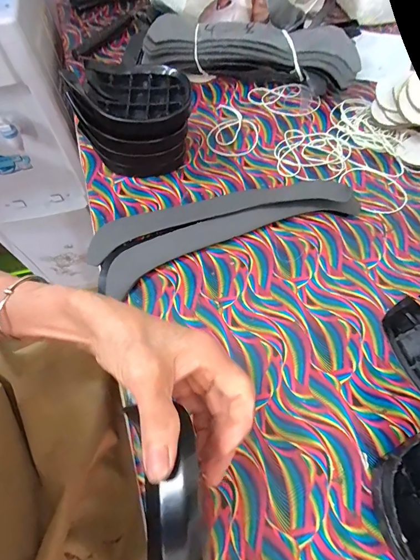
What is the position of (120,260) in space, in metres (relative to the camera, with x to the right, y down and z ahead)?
(-0.097, -0.021, 0.355)

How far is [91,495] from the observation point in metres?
0.347

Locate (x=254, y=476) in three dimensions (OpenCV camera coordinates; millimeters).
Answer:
(36, 159, 267)

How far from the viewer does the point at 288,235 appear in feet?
1.243

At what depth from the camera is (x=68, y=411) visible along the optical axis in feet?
1.172

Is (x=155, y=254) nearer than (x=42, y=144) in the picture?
Yes

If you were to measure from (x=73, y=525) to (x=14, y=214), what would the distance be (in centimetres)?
67.0

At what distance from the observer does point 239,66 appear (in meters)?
0.496

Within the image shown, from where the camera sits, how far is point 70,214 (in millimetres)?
786

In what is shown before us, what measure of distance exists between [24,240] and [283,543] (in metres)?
0.831

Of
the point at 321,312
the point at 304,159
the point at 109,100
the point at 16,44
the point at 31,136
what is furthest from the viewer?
the point at 31,136

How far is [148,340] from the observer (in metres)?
0.216

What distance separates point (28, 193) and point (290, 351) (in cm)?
70.5

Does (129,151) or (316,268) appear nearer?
(316,268)

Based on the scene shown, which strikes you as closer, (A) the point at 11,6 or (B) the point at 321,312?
(B) the point at 321,312

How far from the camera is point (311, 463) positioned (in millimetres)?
272

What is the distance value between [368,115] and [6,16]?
531 mm

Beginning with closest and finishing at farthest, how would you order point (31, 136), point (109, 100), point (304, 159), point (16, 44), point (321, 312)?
point (321, 312) < point (109, 100) < point (304, 159) < point (16, 44) < point (31, 136)

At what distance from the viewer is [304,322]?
12.96 inches

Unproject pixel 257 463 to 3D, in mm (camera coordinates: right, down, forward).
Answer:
(40, 151, 271)

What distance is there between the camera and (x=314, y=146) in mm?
445

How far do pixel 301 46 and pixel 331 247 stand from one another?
32.7 cm

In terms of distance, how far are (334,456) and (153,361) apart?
0.180 meters
